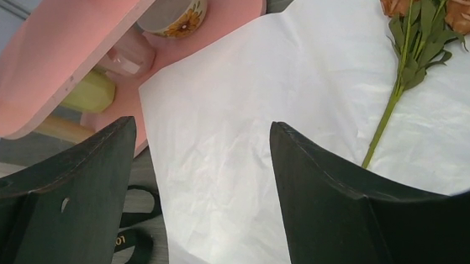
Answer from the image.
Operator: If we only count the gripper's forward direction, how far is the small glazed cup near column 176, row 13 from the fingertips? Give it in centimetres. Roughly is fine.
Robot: About 28 centimetres.
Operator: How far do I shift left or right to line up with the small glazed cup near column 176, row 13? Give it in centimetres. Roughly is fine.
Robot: 4 centimetres left.
